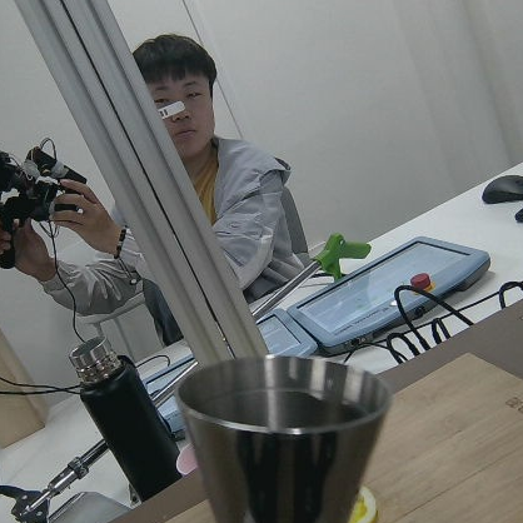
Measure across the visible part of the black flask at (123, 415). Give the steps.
Physical size ≈ 6.6 cm
Opposite edges: (99, 429), (151, 401)
Apparent size = √((151 − 99)² + (429 − 401)²) = 59 px
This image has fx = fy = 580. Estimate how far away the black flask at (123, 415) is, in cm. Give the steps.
Distance from the camera = focal length × physical size ÷ apparent size = 580 × 6.6 ÷ 59 = 64.9 cm
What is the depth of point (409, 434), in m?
0.46
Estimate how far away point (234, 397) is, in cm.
15.0
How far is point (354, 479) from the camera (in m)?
0.12
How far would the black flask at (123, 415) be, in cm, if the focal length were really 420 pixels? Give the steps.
Distance from the camera = focal length × physical size ÷ apparent size = 420 × 6.6 ÷ 59 = 47.0 cm
